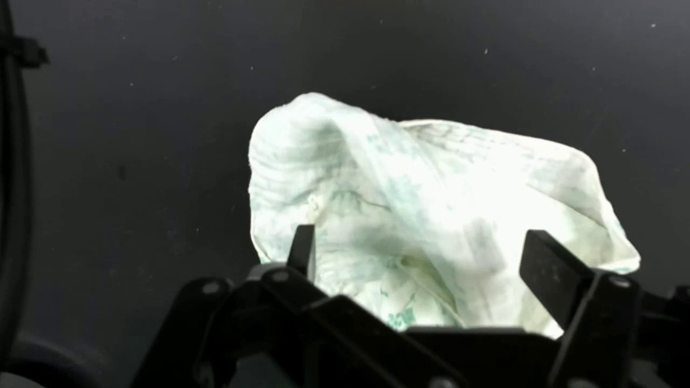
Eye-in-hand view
I'd like the distance from the camera to point (137, 56). [millimetres] Answer in a sentence.
From the viewpoint of this photo, point (137, 56) is 199 mm away.

What's the depth of point (111, 296) in this frame? [millimetres] Answer in a sentence.
Relative to the camera, point (111, 296) sits at a depth of 271 mm.

I'd like the distance from the camera to point (297, 31). [millimetres] Answer in a sentence.
From the viewpoint of this photo, point (297, 31) is 187 mm away.

how far away is point (230, 144) from the camera in this shot
[millimetres] Answer in a sentence.
From the lens, point (230, 144) is about 215 mm away.

closest to cam between point (117, 216) and point (655, 168)? Answer in a sentence.
From the camera's viewpoint, the closer of point (117, 216) and point (655, 168) is point (655, 168).

Find the depth of point (457, 149). [millimetres] Answer in a sentence.
From the viewpoint of this photo, point (457, 149) is 197 mm away.

